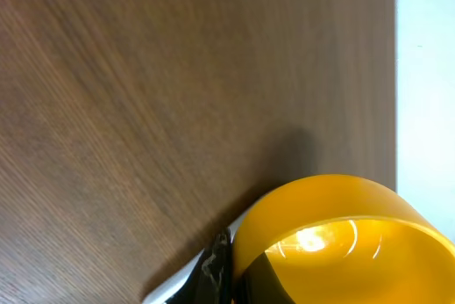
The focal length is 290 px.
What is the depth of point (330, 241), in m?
0.108
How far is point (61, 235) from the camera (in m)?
0.197
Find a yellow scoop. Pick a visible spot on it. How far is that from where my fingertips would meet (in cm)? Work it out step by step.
Where the fingertips would meet: at (237, 247), depth ≈ 9.5 cm
Yellow scoop: at (356, 251), depth ≈ 10.9 cm
Ahead = object depth − fingertip depth = 10.9 − 9.5 = 1.4 cm
Right of the fingertips ≈ 4.5 cm
Down from the fingertips ≈ 0.7 cm
Straight-line distance = √(ahead² + right² + down²) = √(1.4² + 4.5² + 0.7²) = 4.8 cm
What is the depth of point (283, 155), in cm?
33.1
